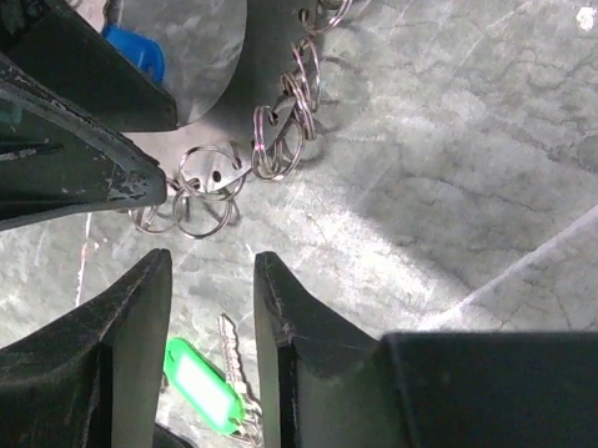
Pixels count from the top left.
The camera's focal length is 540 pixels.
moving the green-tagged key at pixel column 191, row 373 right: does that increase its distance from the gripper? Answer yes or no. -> no
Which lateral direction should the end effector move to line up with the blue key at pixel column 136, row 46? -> left
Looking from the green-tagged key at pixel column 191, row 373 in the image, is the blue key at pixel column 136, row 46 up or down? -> up
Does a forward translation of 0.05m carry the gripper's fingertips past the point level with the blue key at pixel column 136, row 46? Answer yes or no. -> no
